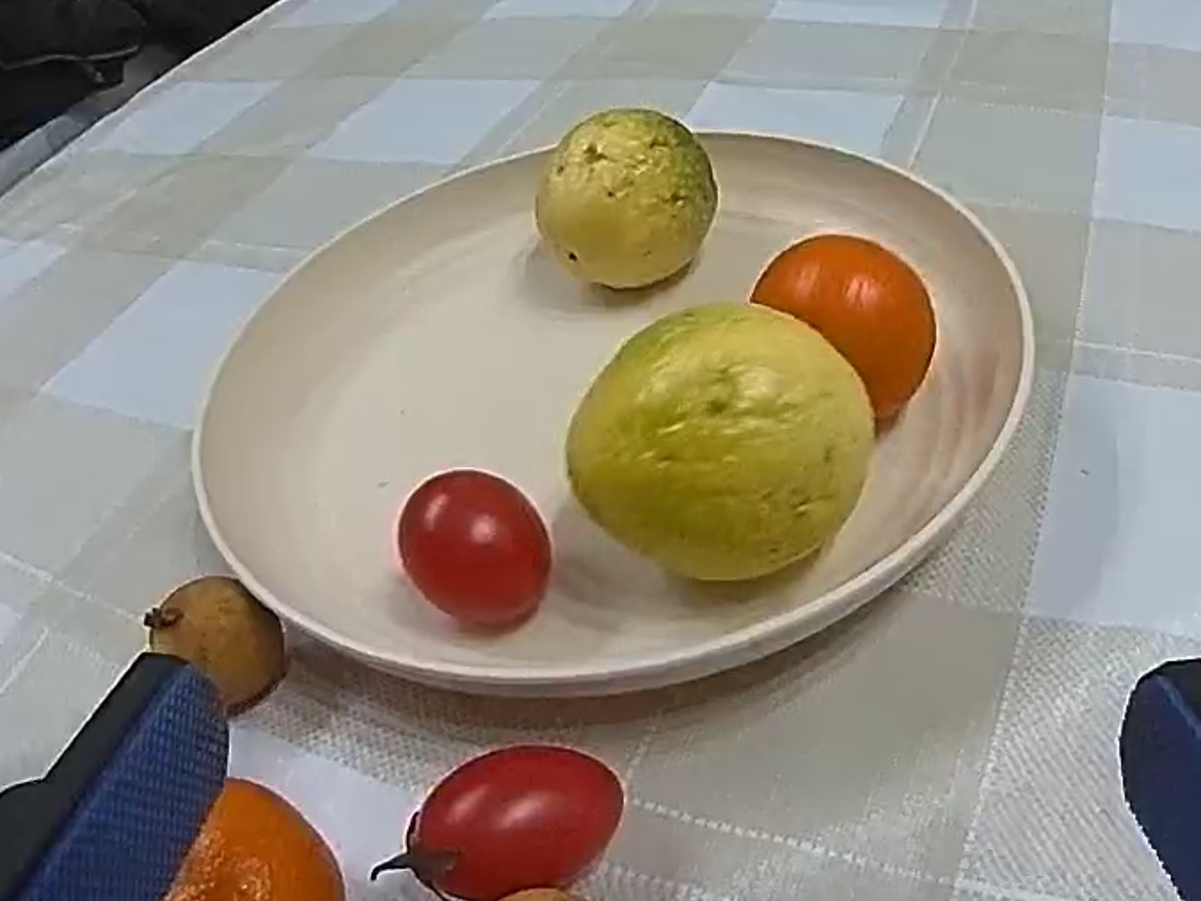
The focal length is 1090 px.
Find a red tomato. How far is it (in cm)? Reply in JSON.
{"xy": [469, 534], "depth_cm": 20.3}
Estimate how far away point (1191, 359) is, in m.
0.257
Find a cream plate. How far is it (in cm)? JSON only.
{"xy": [430, 340], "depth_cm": 30.8}
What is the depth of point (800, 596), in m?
0.214
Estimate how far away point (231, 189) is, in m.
0.416
